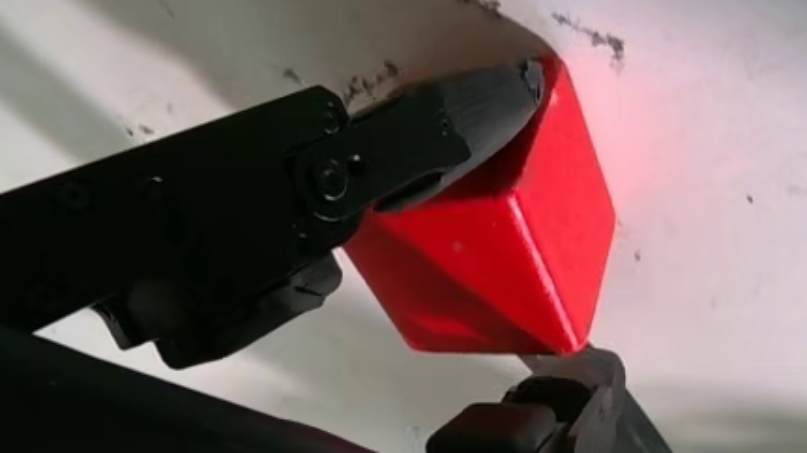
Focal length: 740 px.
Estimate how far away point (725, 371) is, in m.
0.221
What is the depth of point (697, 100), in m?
0.159
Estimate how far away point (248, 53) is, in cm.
18.9
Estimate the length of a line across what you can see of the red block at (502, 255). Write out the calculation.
Actual size ≈ 5.9 cm
Edges: (408, 340), (600, 169)
Size in pixels = √((600 − 408)² + (340 − 169)²) = 257 px
